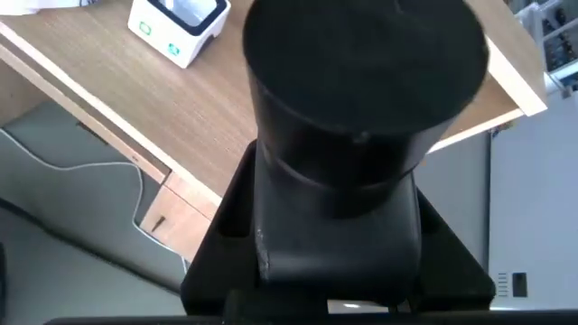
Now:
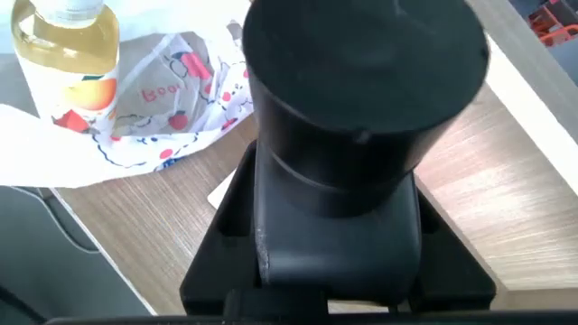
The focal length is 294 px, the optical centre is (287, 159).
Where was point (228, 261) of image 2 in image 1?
on the gripper
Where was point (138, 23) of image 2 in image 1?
out of view
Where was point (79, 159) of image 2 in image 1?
out of view
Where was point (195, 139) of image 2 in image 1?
out of view
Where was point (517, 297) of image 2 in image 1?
hidden
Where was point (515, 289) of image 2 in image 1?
hidden
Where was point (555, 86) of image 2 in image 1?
out of view
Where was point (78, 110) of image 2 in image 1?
out of view
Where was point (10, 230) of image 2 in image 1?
out of view
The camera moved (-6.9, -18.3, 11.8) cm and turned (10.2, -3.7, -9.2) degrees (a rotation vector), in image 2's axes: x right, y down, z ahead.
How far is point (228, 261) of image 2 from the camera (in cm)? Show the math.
In image 1: it moves with the camera, so can't triangulate
Estimated depth ≈ 7.4 cm
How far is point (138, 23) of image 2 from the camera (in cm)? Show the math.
In image 1: out of view, so can't triangulate
Estimated depth ≈ 36.1 cm
